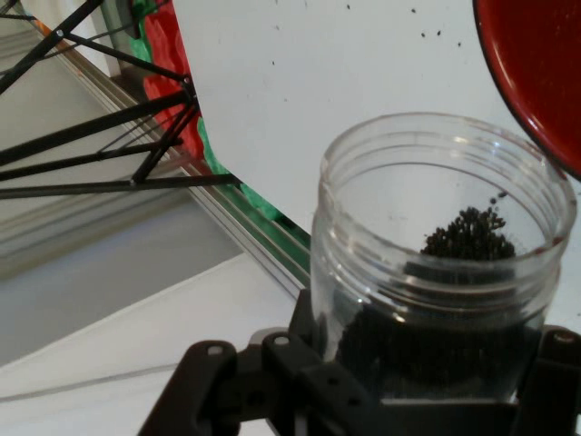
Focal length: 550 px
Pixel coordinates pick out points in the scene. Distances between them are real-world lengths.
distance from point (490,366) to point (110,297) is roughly 863 mm
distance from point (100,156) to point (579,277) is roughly 864 mm
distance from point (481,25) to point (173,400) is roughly 186 mm
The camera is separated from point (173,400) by 115 mm.
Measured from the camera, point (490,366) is 133 mm away.
